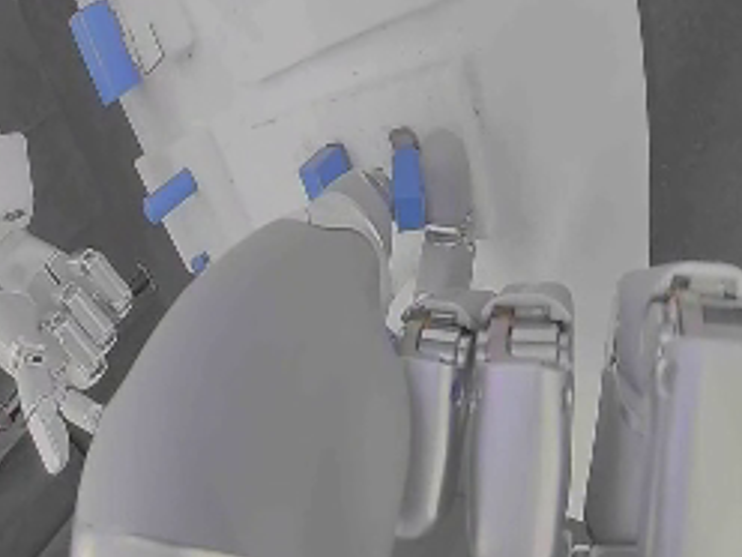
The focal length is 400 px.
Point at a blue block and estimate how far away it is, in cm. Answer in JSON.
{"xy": [115, 73], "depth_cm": 25.3}
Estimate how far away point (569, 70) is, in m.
0.098
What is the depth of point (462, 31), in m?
0.113
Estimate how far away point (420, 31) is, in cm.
12.2
